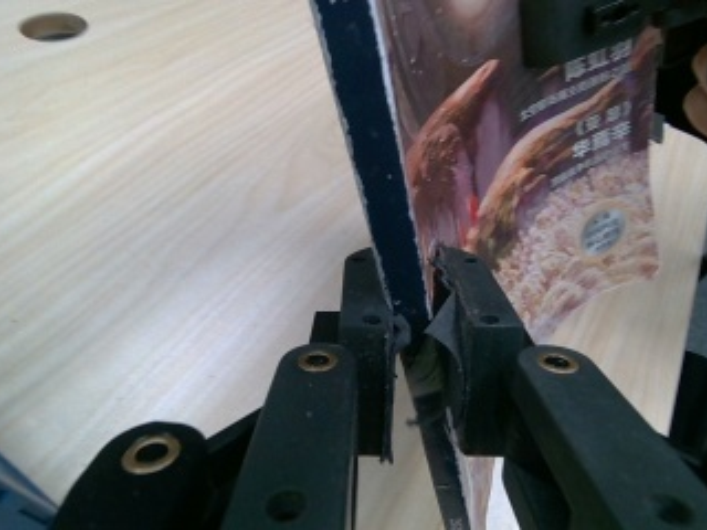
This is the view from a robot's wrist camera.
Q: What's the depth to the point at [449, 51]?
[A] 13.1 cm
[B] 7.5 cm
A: A
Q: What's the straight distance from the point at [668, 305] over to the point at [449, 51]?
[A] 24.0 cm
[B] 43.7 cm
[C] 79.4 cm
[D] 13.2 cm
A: A
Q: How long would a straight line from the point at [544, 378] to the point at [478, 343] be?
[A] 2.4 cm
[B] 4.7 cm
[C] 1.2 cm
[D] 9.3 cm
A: C
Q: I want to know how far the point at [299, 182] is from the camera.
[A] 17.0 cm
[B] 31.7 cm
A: B
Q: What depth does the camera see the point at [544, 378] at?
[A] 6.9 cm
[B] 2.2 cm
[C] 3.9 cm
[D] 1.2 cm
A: A
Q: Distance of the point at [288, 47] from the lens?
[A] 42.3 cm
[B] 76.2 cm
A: A
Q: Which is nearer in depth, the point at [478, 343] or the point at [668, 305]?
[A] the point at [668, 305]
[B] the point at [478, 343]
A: B
